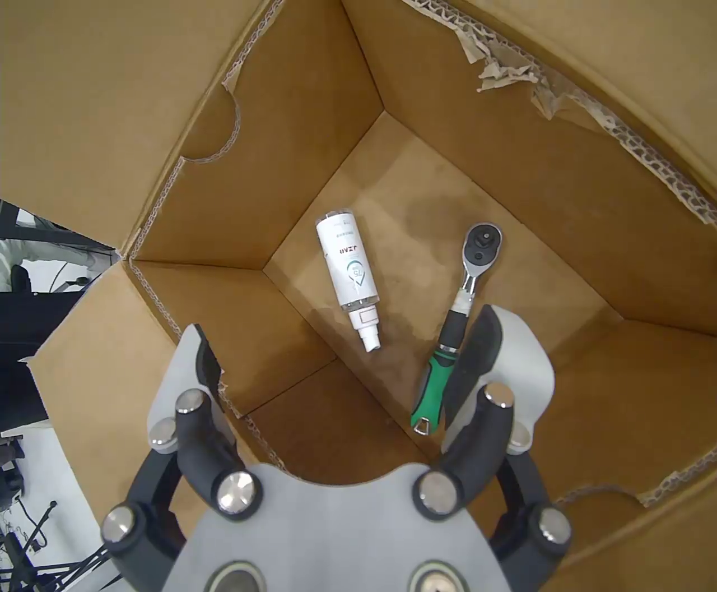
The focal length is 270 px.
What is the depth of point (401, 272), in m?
0.268
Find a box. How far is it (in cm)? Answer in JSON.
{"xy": [235, 185], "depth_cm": 20.8}
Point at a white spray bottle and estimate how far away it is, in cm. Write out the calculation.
Location: (350, 273)
Edge pixels: (331, 211), (373, 349)
Span in the image = sqrt((373 - 331)^2 + (349 - 211)^2) = 144 px
Physical span: about 13.5 cm
Depth = focal length * physical span / span in the image = 270 * 13.5 / 144 = 25.3 cm
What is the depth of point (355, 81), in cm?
20.0
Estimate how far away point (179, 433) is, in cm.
7.1
